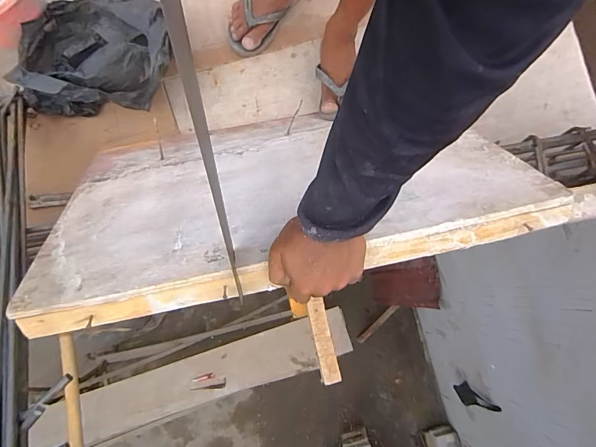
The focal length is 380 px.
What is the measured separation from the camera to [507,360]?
2.06 m

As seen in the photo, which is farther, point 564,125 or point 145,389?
point 145,389

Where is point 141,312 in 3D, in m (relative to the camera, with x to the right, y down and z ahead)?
(-0.192, 0.108, 0.464)

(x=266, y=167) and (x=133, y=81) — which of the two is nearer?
(x=266, y=167)

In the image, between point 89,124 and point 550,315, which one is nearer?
point 89,124

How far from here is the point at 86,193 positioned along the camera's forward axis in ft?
2.08

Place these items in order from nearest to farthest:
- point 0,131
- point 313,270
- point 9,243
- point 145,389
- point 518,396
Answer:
point 313,270, point 9,243, point 0,131, point 518,396, point 145,389

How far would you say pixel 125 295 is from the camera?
438 mm

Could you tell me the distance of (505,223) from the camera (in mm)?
481

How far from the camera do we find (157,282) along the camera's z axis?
0.44 m

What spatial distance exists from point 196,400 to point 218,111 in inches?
80.48

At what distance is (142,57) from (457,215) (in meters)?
0.65

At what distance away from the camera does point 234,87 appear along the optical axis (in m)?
0.84

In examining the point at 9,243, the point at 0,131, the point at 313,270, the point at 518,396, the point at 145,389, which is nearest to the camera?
the point at 313,270

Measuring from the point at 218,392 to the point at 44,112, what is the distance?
198.1 cm

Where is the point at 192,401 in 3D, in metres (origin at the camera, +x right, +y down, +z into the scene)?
(-0.638, 1.078, 2.293)

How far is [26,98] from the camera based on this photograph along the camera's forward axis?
0.75 metres

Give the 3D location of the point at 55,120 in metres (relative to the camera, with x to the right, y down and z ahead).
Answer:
(-0.531, -0.226, 0.831)

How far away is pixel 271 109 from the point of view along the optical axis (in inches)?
32.59

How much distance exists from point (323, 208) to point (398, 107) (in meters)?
0.16

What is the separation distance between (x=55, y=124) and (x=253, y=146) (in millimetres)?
466

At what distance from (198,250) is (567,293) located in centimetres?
162.2

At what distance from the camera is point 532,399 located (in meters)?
1.90
